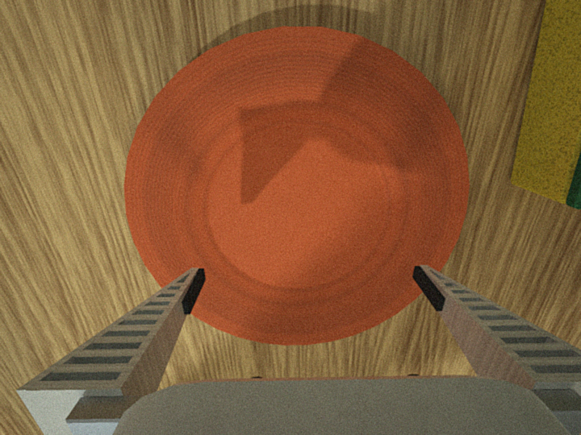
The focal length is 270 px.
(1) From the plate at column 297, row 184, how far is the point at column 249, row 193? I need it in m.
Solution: 0.028 metres
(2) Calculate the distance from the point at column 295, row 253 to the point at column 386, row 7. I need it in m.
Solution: 0.134 metres
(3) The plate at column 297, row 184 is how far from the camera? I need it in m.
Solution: 0.151 metres
